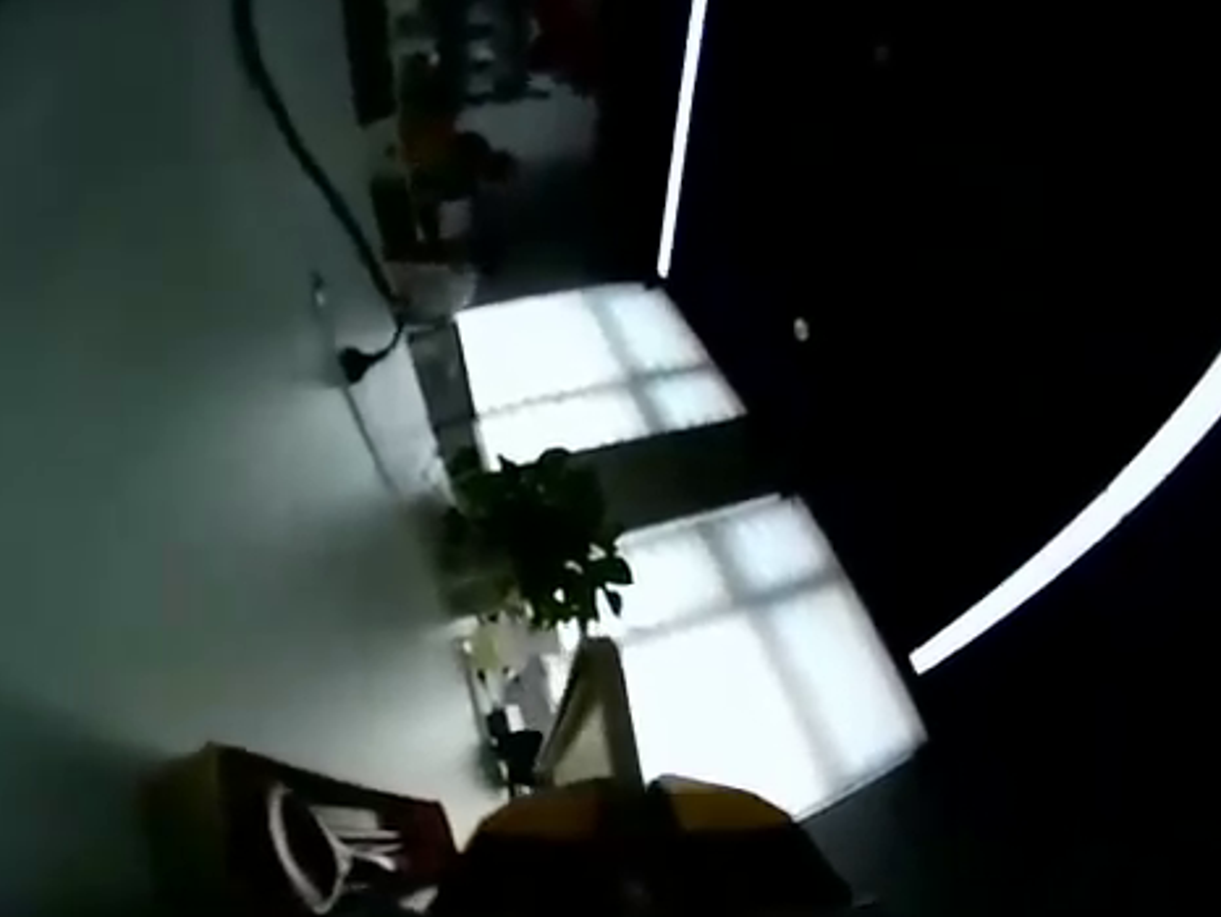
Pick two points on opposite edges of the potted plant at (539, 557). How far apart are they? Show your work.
Physical size ≈ 35.6 cm
Edge pixels: (539, 457), (539, 627)
Apparent size = 627 - 457 = 170 px
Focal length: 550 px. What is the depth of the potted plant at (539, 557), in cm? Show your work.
Depth = focal length × physical size / apparent size = 550 × 35.6 / 170 = 115.2 cm
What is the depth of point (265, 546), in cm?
20.7
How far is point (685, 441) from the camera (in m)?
3.410
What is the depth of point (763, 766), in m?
2.449
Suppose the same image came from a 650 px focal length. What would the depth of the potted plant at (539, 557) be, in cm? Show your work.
Depth = focal length × physical size / apparent size = 650 × 35.6 / 170 = 136.1 cm
